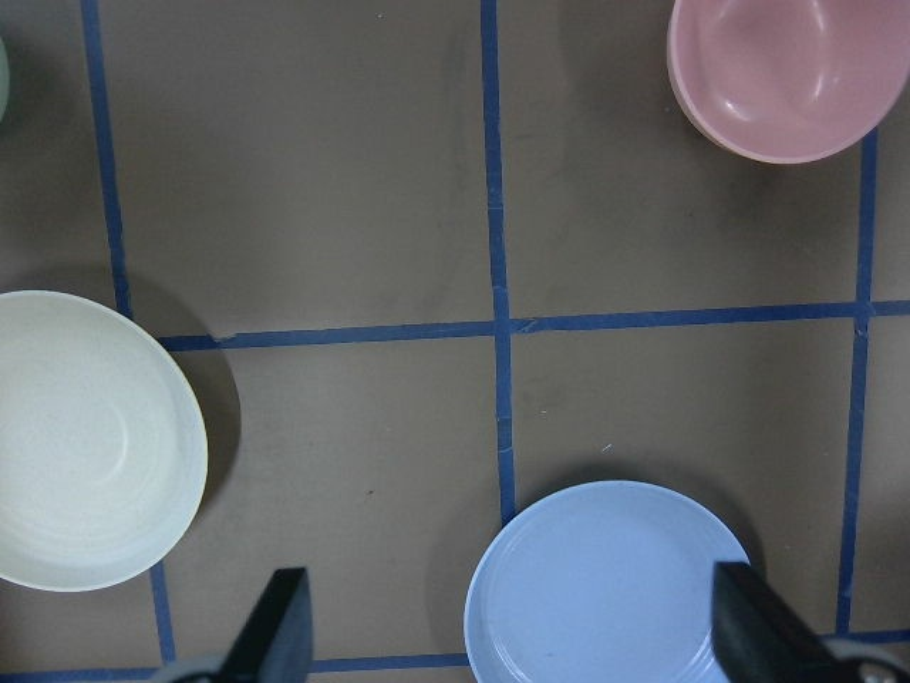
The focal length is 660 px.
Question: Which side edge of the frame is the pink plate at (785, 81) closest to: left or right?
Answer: right

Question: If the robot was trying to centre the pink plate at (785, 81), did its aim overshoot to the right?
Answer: no

